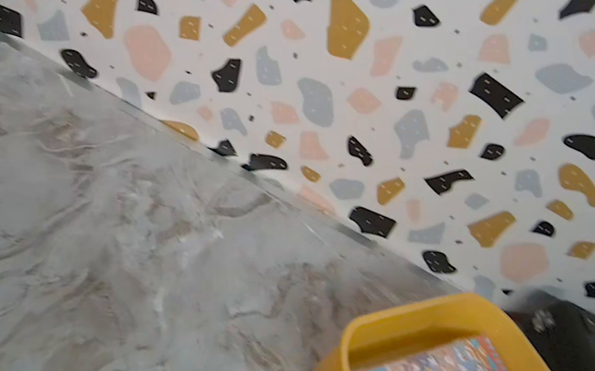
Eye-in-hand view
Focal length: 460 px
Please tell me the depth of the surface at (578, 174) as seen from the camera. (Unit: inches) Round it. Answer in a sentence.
The image puts the surface at (578, 174) at a depth of 22 inches.
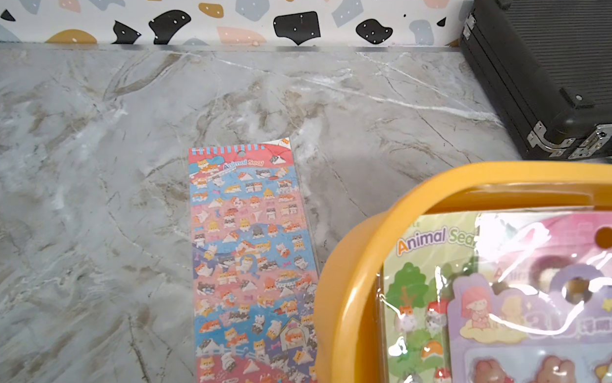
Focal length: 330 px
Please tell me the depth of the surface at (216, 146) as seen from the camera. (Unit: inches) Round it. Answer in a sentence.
The image puts the surface at (216, 146) at a depth of 13 inches.
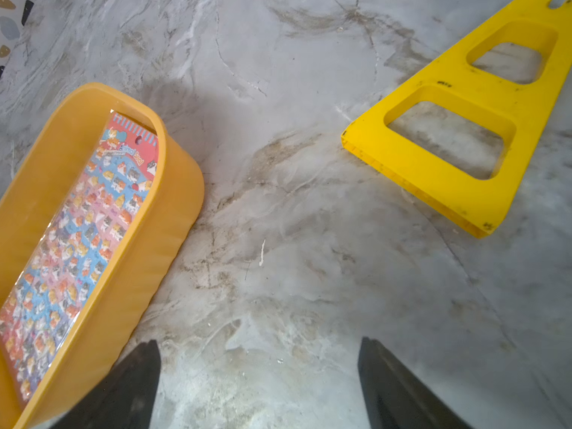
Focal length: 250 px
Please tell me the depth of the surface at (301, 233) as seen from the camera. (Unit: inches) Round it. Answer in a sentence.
The image puts the surface at (301, 233) at a depth of 7 inches.
